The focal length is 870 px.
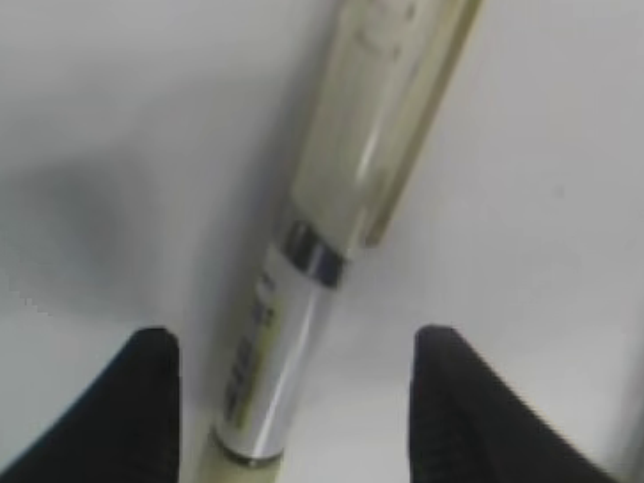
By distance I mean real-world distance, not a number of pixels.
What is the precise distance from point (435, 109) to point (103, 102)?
42mm

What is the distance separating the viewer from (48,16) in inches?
4.01

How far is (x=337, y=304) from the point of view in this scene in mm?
129

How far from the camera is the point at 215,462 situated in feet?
0.440

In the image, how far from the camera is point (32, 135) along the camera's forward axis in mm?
110

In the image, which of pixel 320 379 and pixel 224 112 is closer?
pixel 224 112

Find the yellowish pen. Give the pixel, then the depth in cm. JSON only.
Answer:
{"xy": [334, 247], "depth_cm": 11.3}

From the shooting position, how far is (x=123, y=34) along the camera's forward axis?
104mm

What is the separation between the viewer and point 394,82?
10.3 centimetres

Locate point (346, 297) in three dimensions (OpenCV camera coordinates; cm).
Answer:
(0.4, 0.8, 12.8)

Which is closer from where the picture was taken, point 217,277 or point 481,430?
point 481,430

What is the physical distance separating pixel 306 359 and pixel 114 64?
0.160 feet

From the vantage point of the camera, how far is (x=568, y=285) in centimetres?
13.0

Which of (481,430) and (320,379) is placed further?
(320,379)

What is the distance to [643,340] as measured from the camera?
137 millimetres

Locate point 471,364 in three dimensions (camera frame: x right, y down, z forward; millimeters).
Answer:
(18, 15, 107)

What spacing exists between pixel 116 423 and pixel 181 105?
0.132 ft

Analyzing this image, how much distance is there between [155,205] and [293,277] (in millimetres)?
21
